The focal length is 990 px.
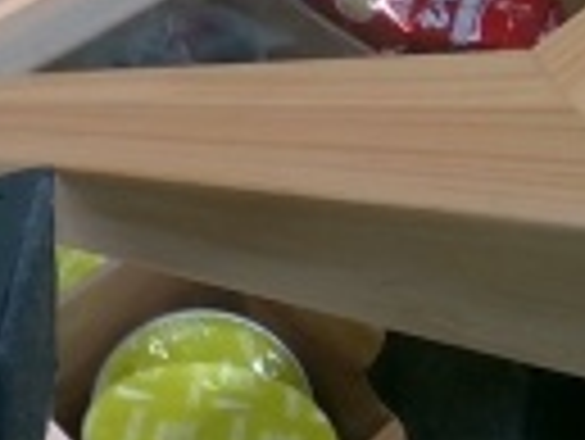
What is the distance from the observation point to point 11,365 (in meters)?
0.075

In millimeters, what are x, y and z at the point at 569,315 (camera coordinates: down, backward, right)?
(6, -70, 18)

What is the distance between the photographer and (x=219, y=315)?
0.232 metres

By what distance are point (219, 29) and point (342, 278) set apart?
0.217 meters

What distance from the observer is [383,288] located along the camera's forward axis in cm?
8.2

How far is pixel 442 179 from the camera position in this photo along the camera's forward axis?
0.074m

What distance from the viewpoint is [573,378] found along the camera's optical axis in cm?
7.8

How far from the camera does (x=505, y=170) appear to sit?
0.072 meters

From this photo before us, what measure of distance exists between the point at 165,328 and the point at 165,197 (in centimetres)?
14.3

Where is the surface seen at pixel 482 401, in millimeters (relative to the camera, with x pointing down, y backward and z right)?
(15, -85, 15)

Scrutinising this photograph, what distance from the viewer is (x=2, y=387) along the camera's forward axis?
2.86 inches

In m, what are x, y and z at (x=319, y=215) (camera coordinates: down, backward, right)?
(0.000, -0.080, 0.002)

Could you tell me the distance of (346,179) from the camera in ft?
0.256

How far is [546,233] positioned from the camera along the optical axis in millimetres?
66
